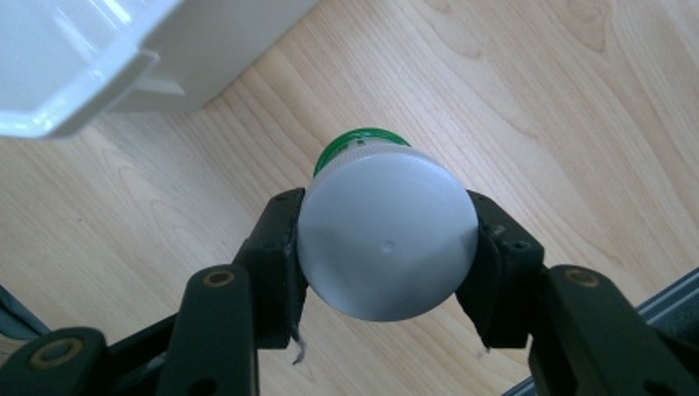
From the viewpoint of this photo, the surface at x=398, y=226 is 3 in away.
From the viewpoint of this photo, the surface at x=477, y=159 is 9 in away.
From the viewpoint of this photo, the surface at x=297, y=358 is 10 in away.
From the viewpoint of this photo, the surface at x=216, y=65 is 7 in away.
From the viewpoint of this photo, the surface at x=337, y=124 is 9 in away.
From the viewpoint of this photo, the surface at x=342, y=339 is 10 in away.
